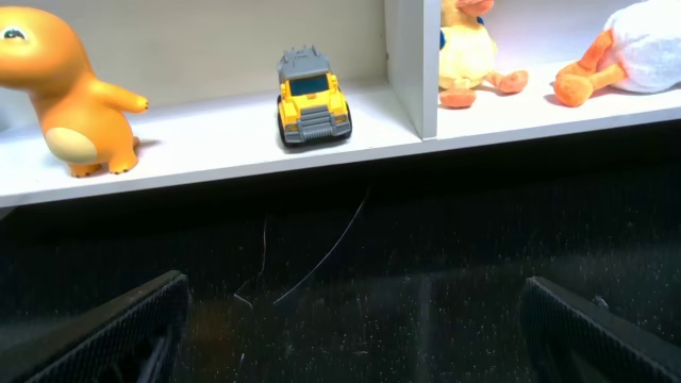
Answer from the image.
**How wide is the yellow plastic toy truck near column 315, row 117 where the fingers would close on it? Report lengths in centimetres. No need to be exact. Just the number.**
5

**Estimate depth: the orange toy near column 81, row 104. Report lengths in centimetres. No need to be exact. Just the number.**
28

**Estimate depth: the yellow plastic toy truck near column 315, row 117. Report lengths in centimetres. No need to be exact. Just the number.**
28

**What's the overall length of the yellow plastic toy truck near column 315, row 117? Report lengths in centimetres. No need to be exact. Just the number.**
8

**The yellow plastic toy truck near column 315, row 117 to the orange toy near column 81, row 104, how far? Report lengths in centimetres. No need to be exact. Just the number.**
19

